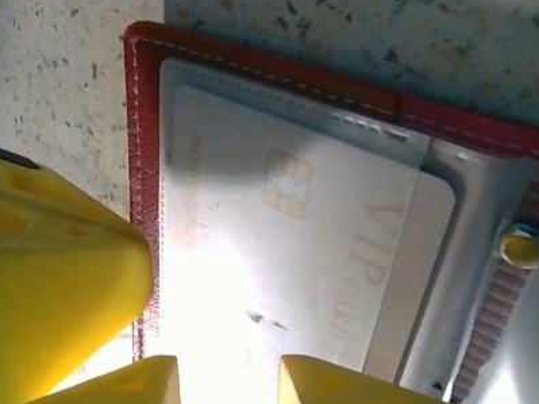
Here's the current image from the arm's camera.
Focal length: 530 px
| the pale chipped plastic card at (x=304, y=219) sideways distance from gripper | 0.013 m right. |
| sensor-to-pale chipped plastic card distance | 0.094 m. |
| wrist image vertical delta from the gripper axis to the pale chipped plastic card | 0.025 m up. |
